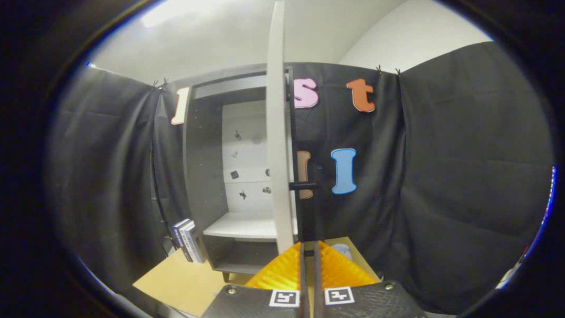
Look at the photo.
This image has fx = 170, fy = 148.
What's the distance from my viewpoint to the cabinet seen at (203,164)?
29.9cm
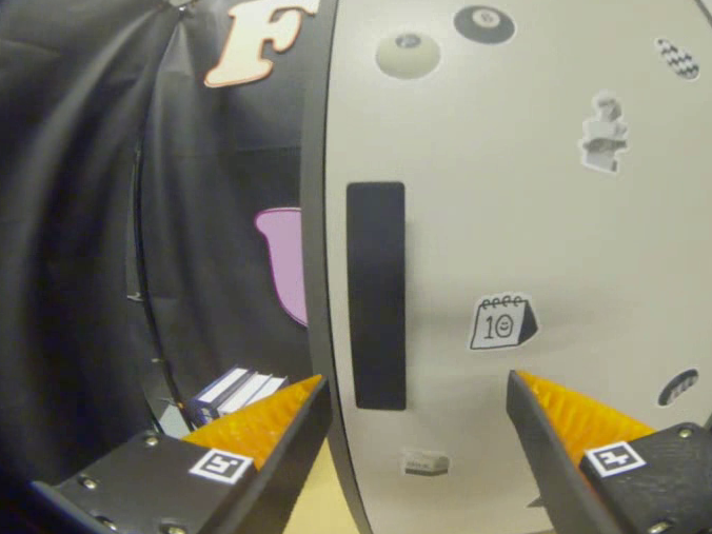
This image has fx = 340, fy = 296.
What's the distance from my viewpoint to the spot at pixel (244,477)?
7.3cm
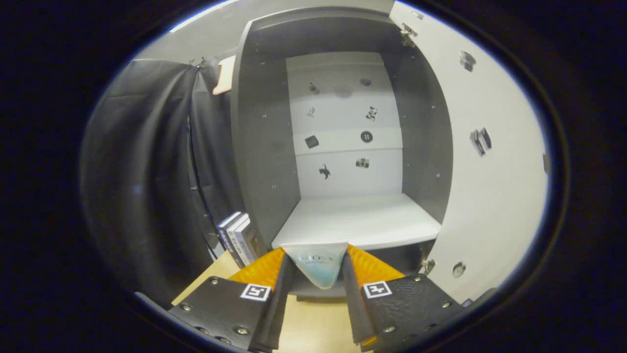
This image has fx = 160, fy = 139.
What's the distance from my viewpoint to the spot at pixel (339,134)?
20.3cm
